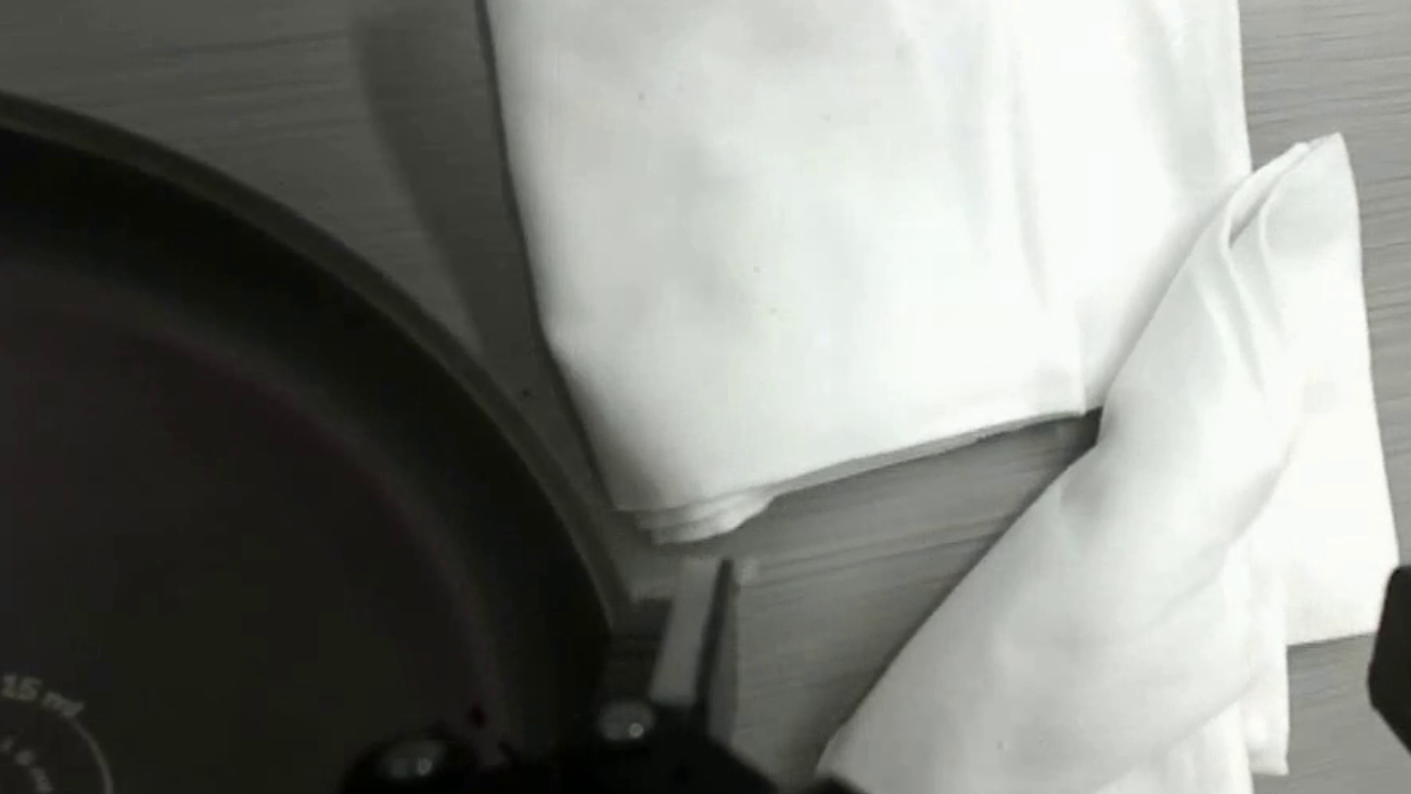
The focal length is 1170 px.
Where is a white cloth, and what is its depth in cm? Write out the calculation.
Position in the image: (875, 100)
Endpoints: (525, 222), (1248, 163)
Size in the image = √((1248 - 525)² + (222 - 163)²) = 725 px
Actual size ≈ 19.5 cm
Depth = focal length × actual size / size in the image = 1170 × 19.5 / 725 = 31.5 cm
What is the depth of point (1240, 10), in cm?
33.5
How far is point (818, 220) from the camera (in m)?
0.29
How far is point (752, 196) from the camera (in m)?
0.29
